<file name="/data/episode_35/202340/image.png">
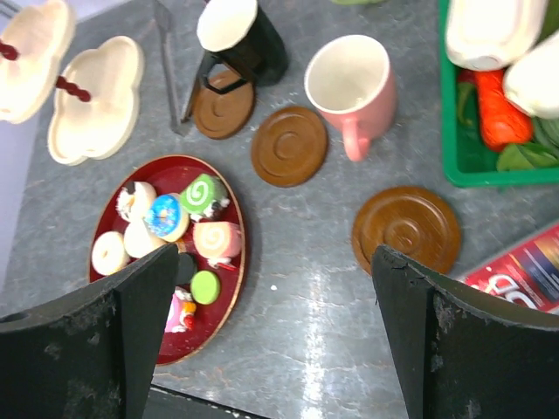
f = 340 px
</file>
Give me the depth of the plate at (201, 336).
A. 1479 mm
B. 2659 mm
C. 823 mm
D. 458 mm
D
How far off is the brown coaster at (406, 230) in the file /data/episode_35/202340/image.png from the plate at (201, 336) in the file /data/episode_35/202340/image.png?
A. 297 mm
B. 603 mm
A
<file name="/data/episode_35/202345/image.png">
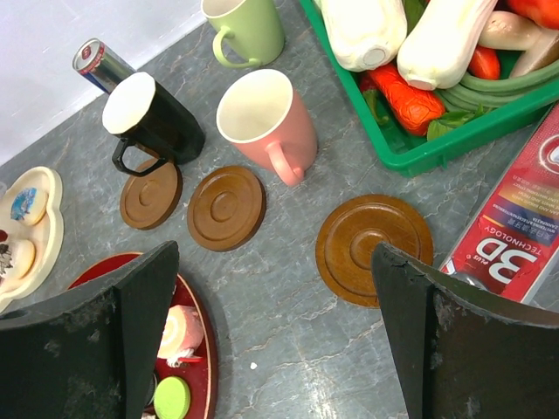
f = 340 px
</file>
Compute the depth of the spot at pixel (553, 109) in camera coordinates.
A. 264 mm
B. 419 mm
A
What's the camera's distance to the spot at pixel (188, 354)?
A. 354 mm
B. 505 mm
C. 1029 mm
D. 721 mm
A
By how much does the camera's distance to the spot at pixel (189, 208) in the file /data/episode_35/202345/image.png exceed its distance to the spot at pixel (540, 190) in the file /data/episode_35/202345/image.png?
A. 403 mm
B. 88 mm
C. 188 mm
C
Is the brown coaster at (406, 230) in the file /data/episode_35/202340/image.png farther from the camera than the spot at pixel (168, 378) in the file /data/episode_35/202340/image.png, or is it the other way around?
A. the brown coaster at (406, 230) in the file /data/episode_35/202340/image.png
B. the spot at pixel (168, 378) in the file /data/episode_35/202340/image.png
B
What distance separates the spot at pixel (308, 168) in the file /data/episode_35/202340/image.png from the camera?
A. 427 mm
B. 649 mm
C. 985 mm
A
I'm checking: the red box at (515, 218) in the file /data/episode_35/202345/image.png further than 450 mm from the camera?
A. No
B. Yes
A
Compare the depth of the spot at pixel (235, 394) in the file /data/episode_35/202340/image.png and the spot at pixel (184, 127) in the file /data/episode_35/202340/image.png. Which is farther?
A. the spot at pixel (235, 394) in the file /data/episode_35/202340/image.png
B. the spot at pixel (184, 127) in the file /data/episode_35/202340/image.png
B
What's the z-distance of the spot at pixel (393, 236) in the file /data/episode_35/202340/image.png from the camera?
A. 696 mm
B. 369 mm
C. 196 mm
B
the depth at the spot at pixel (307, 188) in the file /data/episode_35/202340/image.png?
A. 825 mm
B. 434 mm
B
